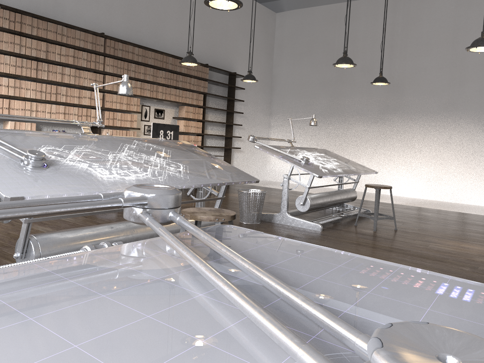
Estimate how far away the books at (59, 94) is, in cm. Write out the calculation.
Edge pixels: (59, 86), (58, 101)
Real size ≈ 21.7 cm
Size in pixels = √((59 − 58)² + (101 − 86)²) = 15 px
Focal length ≈ 420 px
Distance = focal length × real size ÷ size in pixels = 420 × 21.7 ÷ 15 = 607.6 cm
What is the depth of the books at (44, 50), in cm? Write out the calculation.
Edge pixels: (44, 41), (43, 58)
Real size ≈ 22.6 cm
Size in pixels = √((44 − 43)² + (58 − 41)²) = 17 px
Distance = focal length × real size ÷ size in pixels = 420 × 22.6 ÷ 17 = 558.4 cm
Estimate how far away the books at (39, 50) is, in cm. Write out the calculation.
Edge pixels: (39, 40), (39, 57)
Real size ≈ 22.1 cm
Size in pixels = 57 − 40 = 17 px
Distance = focal length × real size ÷ size in pixels = 420 × 22.1 ÷ 17 = 546.0 cm
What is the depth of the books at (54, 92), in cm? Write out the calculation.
Edge pixels: (54, 85), (53, 100)
Real size ≈ 21.6 cm
Size in pixels = √((54 − 53)² + (100 − 85)²) = 15 px
Distance = focal length × real size ÷ size in pixels = 420 × 21.6 ÷ 15 = 604.8 cm
